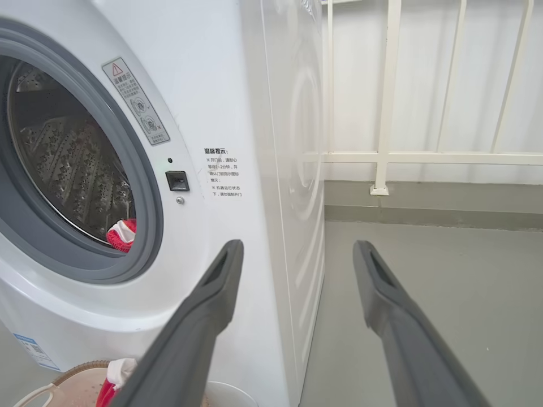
Input: Quick sanity check: the white railing near x=388, y=96 more than 200 centimetres out from the camera? Reply YES or NO.
Output: NO
Input: Quick sanity check: the spot at pixel x=153, y=63 more than 40 centimetres out from the camera? Reply YES or NO.
Output: NO
Input: Quick sanity check: the spot at pixel x=263, y=130 more than 10 centimetres out from the camera? Reply YES or NO.
Output: YES
Input: Quick sanity check: the spot at pixel x=414, y=368 more than 12 centimetres out from the camera? Reply YES or NO.
Output: NO
Input: Quick sanity check: the spot at pixel x=492, y=177 more than 200 centimetres out from the camera? Reply YES or NO.
Output: NO
Input: Quick sanity check: the spot at pixel x=164, y=127 more than 20 centimetres out from the camera? Reply YES or NO.
Output: YES
